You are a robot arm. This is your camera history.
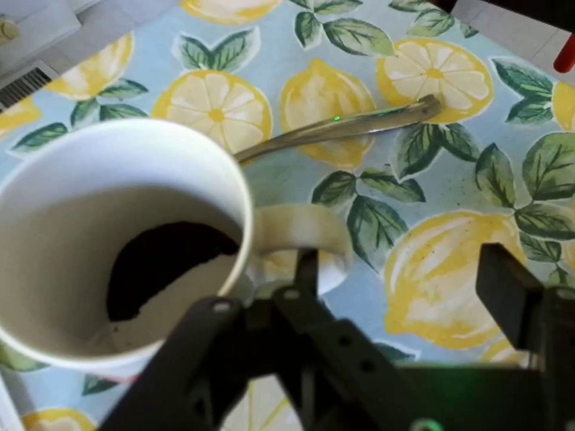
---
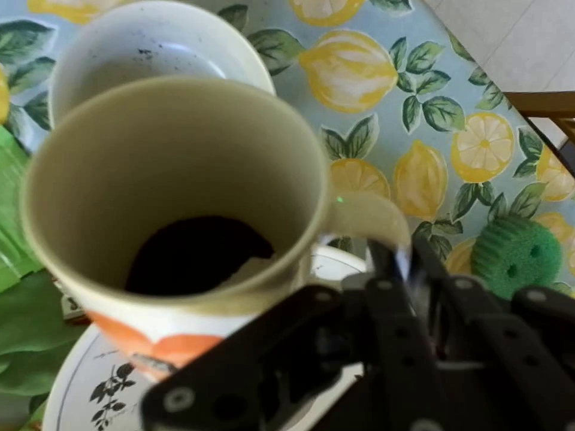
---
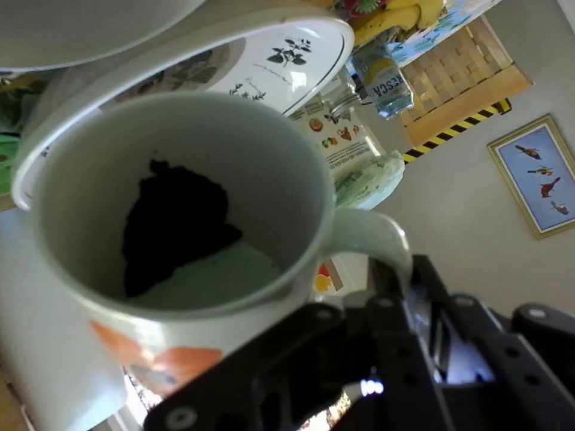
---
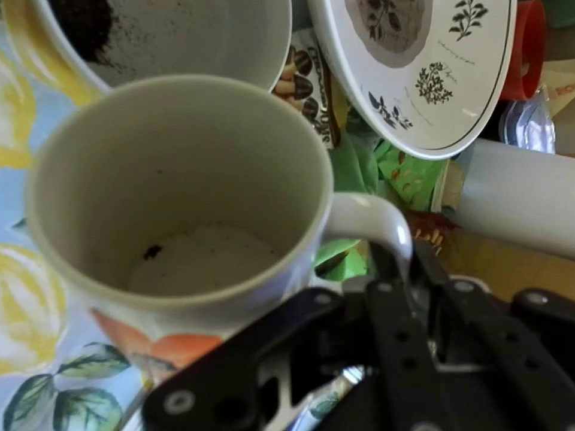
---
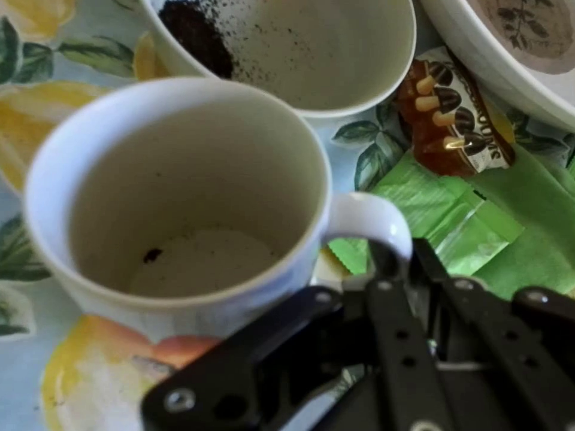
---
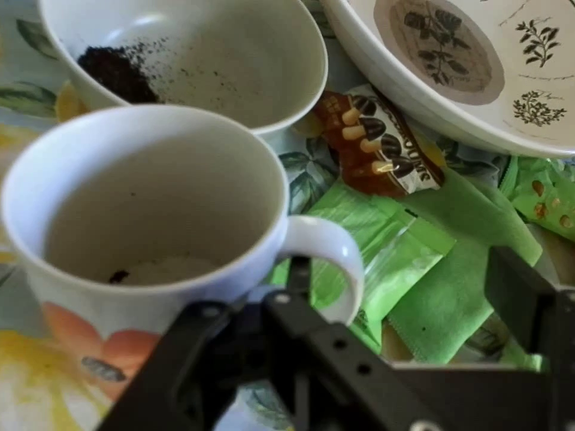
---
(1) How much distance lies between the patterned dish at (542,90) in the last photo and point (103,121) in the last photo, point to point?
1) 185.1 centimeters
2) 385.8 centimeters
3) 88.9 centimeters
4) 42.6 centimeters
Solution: 4)
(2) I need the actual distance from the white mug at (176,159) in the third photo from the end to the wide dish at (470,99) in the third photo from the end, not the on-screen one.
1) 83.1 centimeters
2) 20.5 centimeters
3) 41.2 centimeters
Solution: 3)
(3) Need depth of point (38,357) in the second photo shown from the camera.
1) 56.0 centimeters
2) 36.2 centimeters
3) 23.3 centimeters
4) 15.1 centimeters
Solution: 2)
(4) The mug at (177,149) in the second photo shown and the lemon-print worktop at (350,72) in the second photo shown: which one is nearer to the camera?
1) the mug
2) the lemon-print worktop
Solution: 1)
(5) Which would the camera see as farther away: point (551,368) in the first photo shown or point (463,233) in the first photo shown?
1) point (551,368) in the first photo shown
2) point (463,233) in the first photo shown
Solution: 2)
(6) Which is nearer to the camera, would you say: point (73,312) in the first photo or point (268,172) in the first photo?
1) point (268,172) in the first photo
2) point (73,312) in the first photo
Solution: 2)
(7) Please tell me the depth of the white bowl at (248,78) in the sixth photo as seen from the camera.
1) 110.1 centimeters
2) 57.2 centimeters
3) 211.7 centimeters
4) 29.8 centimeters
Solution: 4)
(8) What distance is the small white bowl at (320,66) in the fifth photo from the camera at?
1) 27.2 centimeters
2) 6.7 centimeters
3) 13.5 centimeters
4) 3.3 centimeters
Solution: 1)
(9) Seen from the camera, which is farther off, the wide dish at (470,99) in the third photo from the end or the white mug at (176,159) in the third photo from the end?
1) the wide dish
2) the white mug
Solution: 1)
